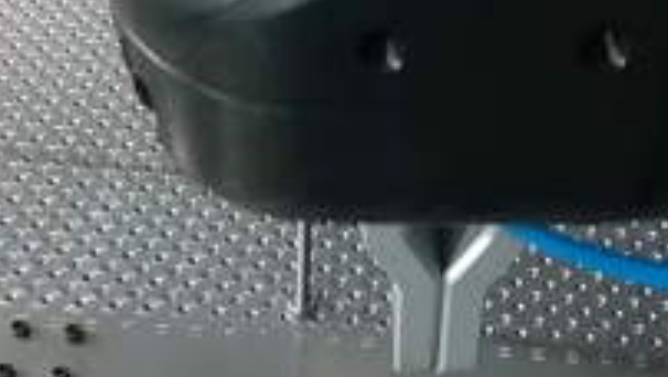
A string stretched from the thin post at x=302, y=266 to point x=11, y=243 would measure 18.8cm.
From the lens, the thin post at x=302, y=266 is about 56.7cm away.
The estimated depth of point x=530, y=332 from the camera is 58.8cm.
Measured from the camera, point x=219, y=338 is 57.3cm away.
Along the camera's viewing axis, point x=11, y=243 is 62.1cm out.
